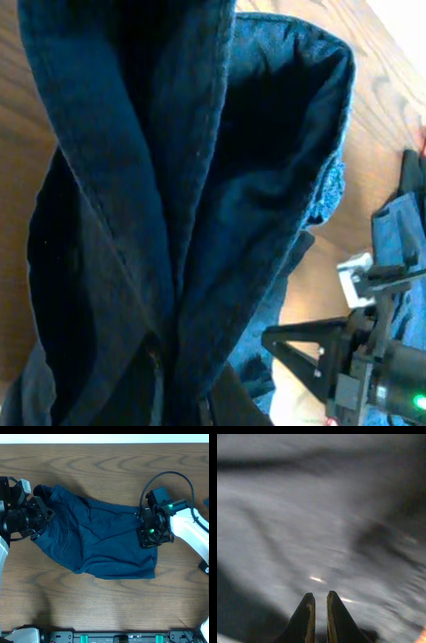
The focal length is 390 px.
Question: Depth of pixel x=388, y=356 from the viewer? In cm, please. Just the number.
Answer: 31.6

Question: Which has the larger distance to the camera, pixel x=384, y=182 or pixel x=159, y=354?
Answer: pixel x=384, y=182

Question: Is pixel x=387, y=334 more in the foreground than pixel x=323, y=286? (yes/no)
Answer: Yes

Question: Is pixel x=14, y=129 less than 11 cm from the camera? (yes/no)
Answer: No

